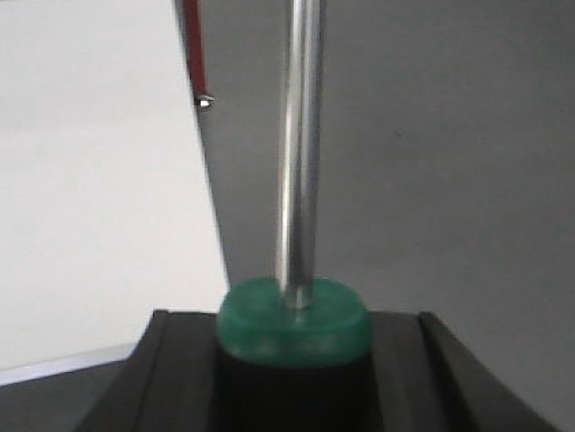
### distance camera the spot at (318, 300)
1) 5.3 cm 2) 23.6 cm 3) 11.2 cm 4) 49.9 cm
3) 11.2 cm

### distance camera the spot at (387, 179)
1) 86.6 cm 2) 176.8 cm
2) 176.8 cm

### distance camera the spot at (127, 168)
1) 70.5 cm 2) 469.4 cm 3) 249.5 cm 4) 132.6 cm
1) 70.5 cm

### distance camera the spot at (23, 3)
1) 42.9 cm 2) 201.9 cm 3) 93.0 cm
3) 93.0 cm

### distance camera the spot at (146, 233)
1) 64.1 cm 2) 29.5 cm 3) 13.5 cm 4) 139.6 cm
1) 64.1 cm

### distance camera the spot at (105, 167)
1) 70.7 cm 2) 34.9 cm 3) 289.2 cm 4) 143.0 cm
1) 70.7 cm

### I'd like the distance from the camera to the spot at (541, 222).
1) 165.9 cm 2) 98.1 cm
1) 165.9 cm

